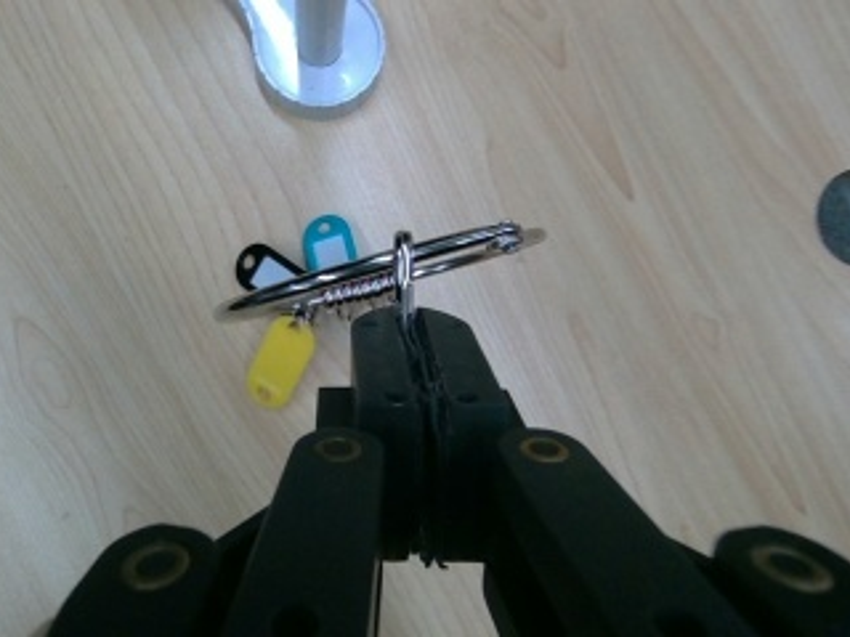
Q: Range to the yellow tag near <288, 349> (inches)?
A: 9.9 inches
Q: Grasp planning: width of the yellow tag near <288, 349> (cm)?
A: 2.1 centimetres
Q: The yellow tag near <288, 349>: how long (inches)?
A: 1.6 inches
